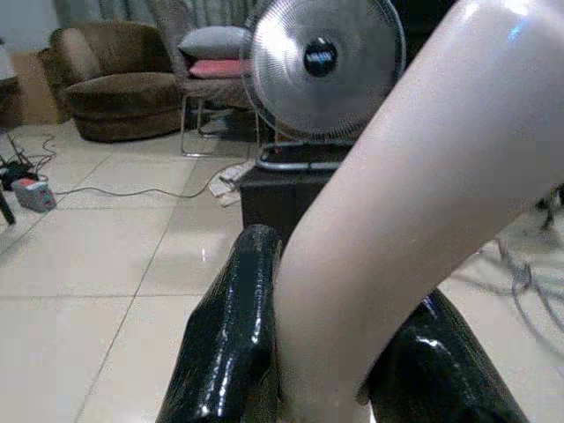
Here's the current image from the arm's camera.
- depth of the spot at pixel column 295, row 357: 62 mm
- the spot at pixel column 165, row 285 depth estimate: 989 mm
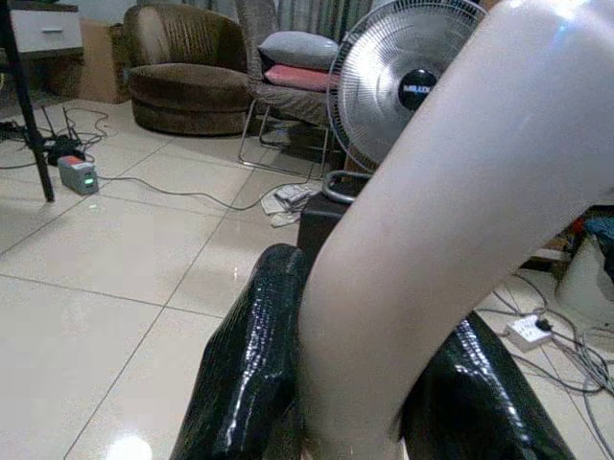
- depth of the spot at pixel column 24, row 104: 1122 mm
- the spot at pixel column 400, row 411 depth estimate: 65 mm
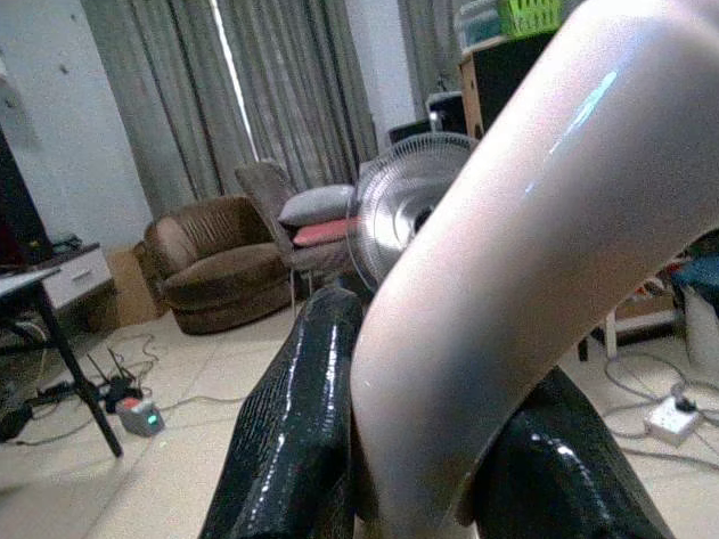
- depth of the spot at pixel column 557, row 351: 60 mm
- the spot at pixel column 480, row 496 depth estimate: 63 mm
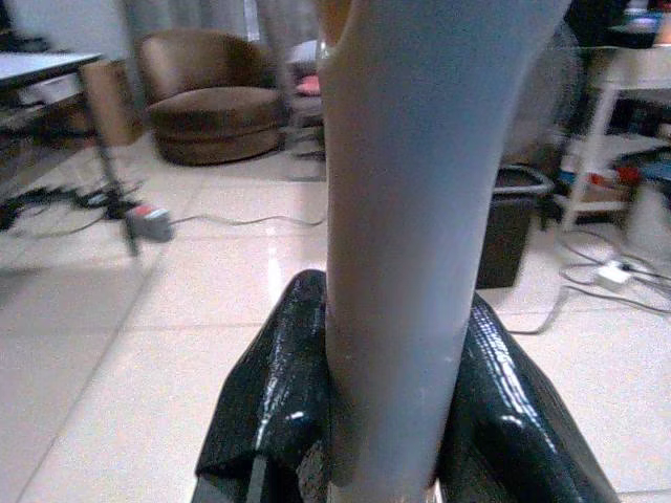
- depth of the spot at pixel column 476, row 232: 55 mm
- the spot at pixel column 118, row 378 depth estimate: 966 mm
